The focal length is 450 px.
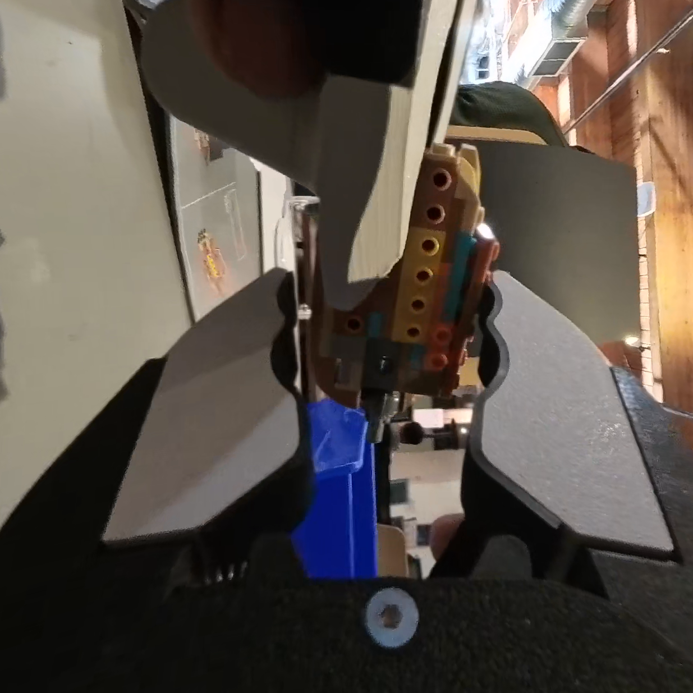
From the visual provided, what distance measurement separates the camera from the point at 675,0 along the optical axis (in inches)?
115.99

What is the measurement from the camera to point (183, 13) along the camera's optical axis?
0.086 m

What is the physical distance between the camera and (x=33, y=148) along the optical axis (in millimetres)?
158

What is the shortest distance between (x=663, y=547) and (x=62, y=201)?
0.658 feet

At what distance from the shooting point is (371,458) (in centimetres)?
48.7

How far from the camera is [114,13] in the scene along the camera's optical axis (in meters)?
0.201

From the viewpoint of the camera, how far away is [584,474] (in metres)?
0.069

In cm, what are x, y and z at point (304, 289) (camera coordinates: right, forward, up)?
(-1.0, 12.6, 1.6)

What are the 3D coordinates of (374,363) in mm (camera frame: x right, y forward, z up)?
(9, 127, -4)

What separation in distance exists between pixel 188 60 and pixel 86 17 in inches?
5.63

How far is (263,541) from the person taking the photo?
6.5cm

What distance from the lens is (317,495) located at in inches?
17.30

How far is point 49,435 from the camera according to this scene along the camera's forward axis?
0.556 feet

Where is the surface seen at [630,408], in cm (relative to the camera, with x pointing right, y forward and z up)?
(5.3, 7.9, -1.1)
